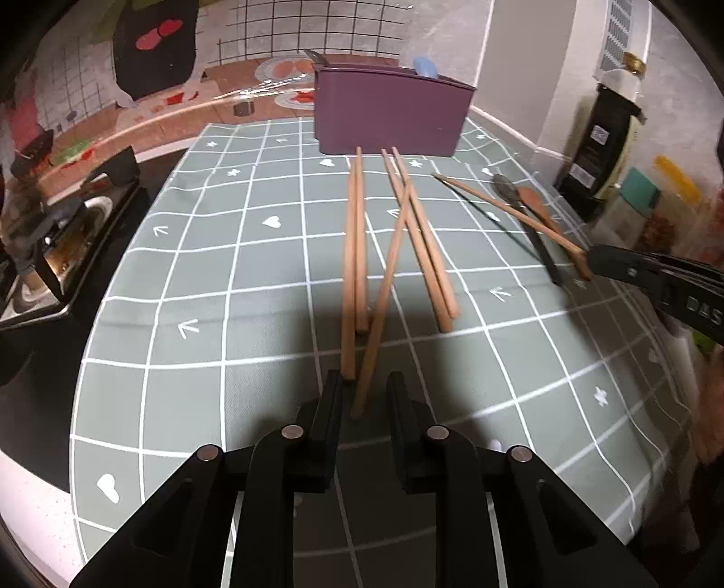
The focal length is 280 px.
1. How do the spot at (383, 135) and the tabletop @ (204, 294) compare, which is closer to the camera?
Between the spot at (383, 135) and the tabletop @ (204, 294), the lens is nearest to the tabletop @ (204, 294).
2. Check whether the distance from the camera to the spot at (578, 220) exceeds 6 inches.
Yep.
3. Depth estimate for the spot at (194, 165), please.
From the viewpoint of this photo, the spot at (194, 165) is 250 millimeters away.
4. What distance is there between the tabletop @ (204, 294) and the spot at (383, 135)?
Going straight from the tabletop @ (204, 294) to the spot at (383, 135) covers 255 millimeters.
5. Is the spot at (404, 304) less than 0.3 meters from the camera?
Yep.
